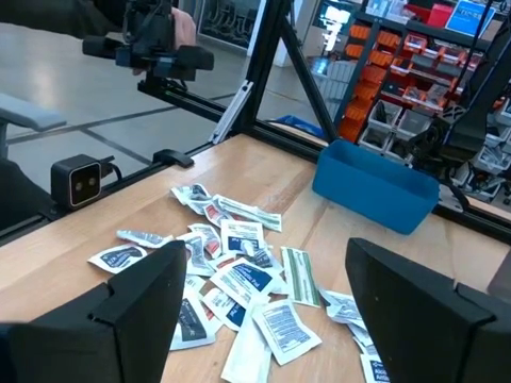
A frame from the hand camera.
Question: In a largest-first ranking, would it be wrong to place the blue bin near 384,190 behind the white packet near 290,336?
(a) yes (b) no
Answer: (a)

Question: In the picture, is moving to the blue bin near 384,190 from the centre a move away from or towards the right edge?
(a) away from (b) towards
Answer: (b)

Question: If this image were projected onto a see-through screen, is the blue bin near 384,190 on the right or left for viewers behind the screen?
(a) left (b) right
Answer: (a)

